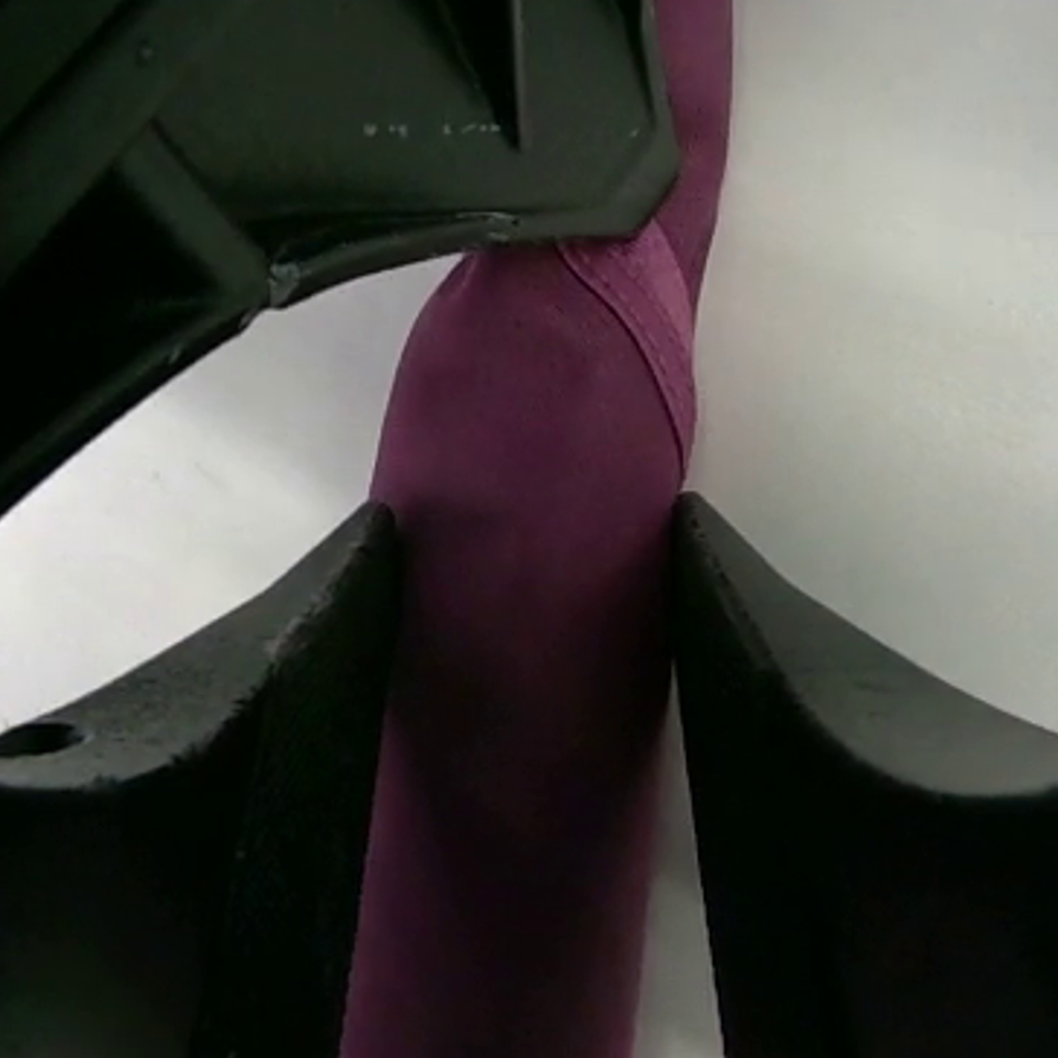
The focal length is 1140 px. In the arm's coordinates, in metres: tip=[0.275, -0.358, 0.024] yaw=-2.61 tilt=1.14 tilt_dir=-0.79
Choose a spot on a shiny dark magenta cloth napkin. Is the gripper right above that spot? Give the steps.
Shiny dark magenta cloth napkin: pixel (542, 402)
Where the gripper would land: (523, 522)
Error right in the picture ≈ 0.011 m
Error up in the picture ≈ 0.012 m
Picture right, in the arm's axes = (cos(yaw), sin(yaw)) = (cos(-2.61), sin(-2.61)) = (-0.862, -0.507)
Picture up, in the arm's axes = (-sin(yaw), cos(yaw)) = (0.507, -0.862)
Move = error right * picture right + error up * picture up = 0.011 * (-0.862, -0.507) + 0.012 * (0.507, -0.862) = (-0.003, -0.016) m
Goal = tip + move = (0.275, -0.358) + (-0.003, -0.016) = (0.272, -0.374) m
Distance to move = sqrt((-0.003)^2 + (-0.016)^2) = 0.016 m
Lined up (within 0.02 m)? 0.016 < 0.02, so yes
